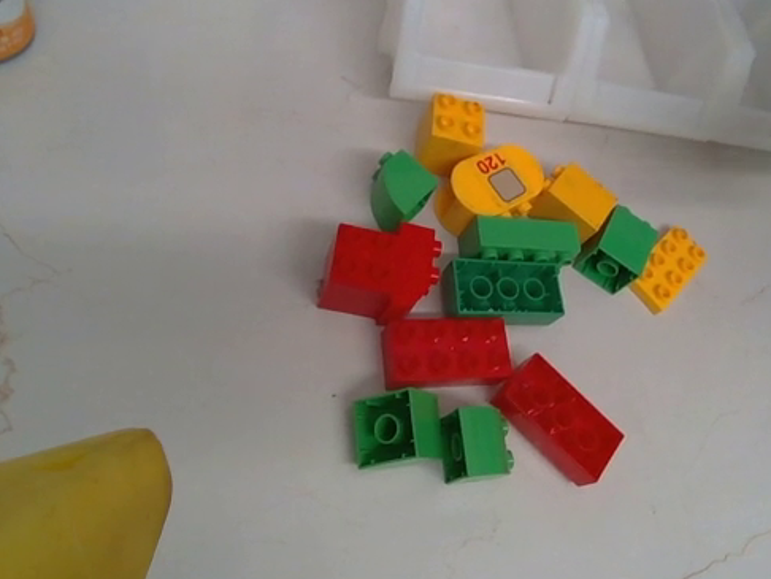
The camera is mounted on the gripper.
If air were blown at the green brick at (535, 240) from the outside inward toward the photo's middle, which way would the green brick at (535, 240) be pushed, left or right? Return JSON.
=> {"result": "left"}
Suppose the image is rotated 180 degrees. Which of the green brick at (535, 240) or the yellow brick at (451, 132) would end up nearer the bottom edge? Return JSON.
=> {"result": "the yellow brick"}
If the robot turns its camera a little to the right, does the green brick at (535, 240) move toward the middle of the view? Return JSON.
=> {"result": "yes"}
